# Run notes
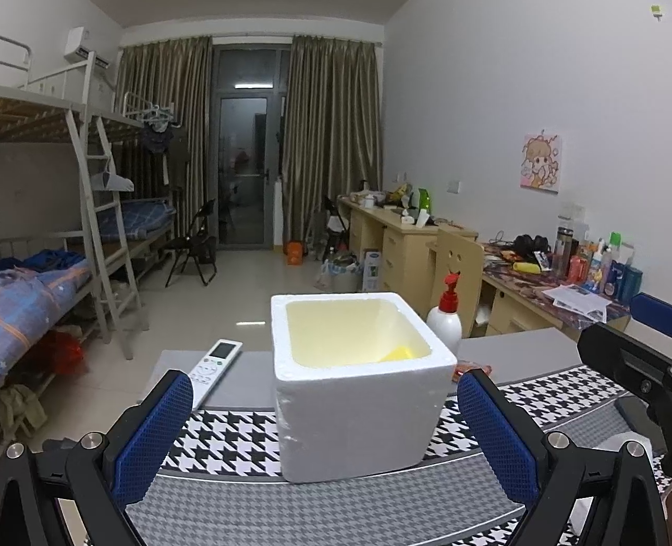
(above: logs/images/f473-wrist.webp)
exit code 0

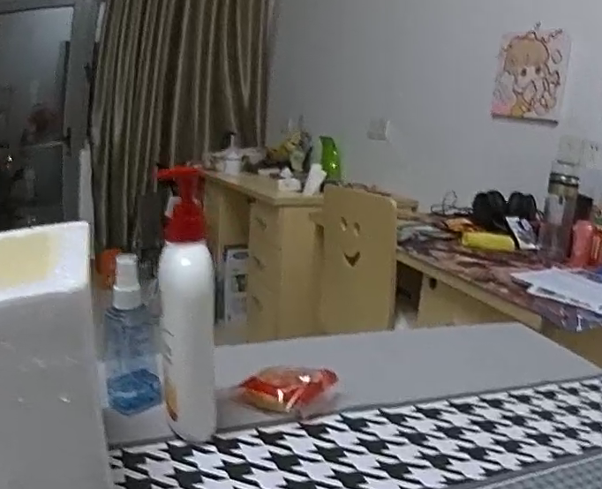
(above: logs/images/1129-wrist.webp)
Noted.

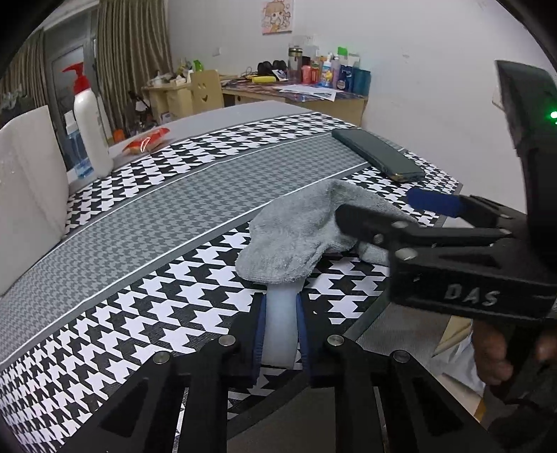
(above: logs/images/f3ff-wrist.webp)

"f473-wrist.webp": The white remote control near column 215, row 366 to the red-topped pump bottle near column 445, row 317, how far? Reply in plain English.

It comes to 14.1 inches.

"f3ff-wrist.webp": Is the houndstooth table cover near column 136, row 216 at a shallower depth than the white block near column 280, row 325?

no

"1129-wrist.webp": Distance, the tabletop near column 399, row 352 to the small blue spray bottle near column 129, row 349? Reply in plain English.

Roughly 11.5 inches.

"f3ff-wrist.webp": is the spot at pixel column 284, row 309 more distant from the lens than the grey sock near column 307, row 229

no

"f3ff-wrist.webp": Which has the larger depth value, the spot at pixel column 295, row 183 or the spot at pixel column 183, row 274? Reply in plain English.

The spot at pixel column 295, row 183, I'd say.

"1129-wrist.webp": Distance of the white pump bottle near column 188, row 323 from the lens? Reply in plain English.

That's 14.5 inches.

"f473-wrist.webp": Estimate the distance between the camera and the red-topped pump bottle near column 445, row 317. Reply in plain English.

Depth: 16.8 inches.

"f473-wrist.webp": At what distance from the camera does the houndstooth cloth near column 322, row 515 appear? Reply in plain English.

10.5 inches or so.

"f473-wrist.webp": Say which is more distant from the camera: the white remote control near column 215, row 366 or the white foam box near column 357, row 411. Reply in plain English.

The white remote control is farther.

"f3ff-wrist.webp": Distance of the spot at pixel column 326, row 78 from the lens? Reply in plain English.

Somewhere near 35.2 inches.

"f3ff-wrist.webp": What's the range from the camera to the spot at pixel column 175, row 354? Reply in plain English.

It's roughly 4.0 inches from the lens.

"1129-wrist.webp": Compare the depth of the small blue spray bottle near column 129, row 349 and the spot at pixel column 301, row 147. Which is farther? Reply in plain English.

The spot at pixel column 301, row 147 lies farther out.

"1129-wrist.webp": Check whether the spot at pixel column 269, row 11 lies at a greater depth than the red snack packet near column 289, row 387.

yes

